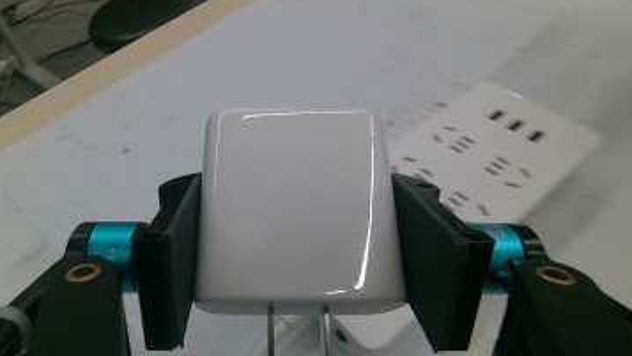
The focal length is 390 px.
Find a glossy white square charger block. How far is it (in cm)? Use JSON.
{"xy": [300, 254], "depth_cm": 9.1}
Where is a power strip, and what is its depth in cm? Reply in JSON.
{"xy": [496, 149], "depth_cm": 24.6}
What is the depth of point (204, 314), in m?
0.229
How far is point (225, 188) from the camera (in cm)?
9.5
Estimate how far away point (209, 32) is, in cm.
42.3
